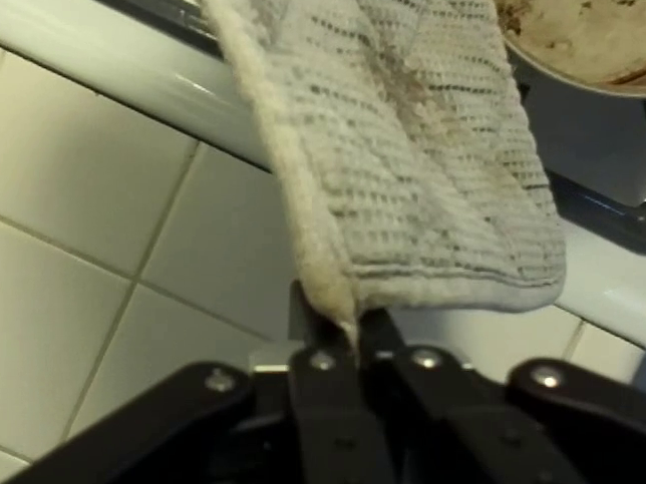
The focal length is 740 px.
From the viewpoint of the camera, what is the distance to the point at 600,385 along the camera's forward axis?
0.13 meters

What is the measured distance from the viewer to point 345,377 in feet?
0.41

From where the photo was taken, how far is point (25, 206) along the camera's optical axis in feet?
1.20

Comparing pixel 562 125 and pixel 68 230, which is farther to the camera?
pixel 562 125

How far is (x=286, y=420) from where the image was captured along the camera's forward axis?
4.77 inches

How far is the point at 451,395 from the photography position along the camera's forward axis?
0.395ft

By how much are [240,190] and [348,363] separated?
10.19 inches

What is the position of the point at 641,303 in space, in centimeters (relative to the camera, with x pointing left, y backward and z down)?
(-16.6, -42.5, 3.3)

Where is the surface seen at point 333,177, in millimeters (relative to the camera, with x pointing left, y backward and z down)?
(-2, -163, -14)

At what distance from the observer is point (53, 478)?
9.3 cm

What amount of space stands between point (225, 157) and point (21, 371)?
156 mm

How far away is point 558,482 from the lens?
0.311 feet

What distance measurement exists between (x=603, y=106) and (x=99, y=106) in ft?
0.87

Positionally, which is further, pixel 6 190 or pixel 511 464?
pixel 6 190

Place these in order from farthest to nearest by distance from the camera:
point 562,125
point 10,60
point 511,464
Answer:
point 562,125, point 10,60, point 511,464

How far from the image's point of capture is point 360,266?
0.528ft

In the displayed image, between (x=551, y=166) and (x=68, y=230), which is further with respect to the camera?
(x=551, y=166)

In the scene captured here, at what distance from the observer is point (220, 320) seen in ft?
1.24

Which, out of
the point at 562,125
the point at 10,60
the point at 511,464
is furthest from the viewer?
the point at 562,125

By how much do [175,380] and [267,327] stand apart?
26.2cm

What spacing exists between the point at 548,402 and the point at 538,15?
29.7 cm

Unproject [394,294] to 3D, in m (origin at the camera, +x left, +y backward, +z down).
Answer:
(-0.015, -0.166, 0.011)

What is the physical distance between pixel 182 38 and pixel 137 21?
0.03 meters
